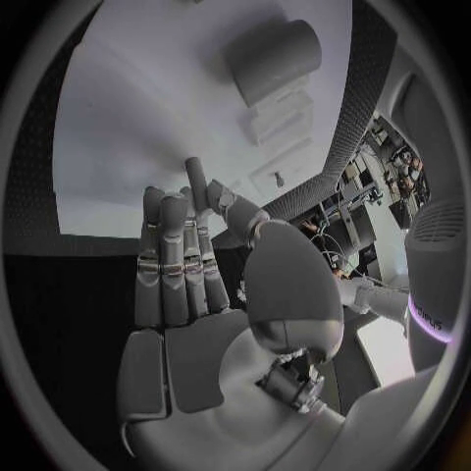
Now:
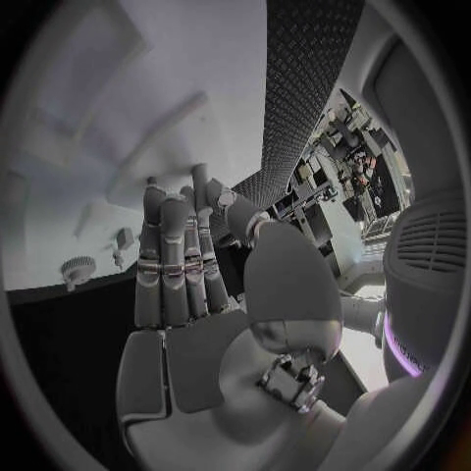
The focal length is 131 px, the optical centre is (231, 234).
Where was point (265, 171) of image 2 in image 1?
[323, 173]
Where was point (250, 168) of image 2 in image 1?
[316, 171]
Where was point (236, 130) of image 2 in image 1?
[317, 152]
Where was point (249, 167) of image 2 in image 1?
[316, 171]
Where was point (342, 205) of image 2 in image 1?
[389, 209]
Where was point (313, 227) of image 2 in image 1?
[358, 228]
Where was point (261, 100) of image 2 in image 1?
[330, 138]
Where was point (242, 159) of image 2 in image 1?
[314, 166]
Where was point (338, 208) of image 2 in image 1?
[383, 211]
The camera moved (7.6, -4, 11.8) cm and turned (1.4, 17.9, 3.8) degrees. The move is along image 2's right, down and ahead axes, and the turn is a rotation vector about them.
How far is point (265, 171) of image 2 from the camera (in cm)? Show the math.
In image 1: (323, 173)
Lens distortion: too large to triangulate
Estimated depth ≈ 25.4 cm
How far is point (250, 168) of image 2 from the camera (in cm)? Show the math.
In image 1: (316, 171)
Lens distortion: too large to triangulate
Estimated depth ≈ 20.4 cm
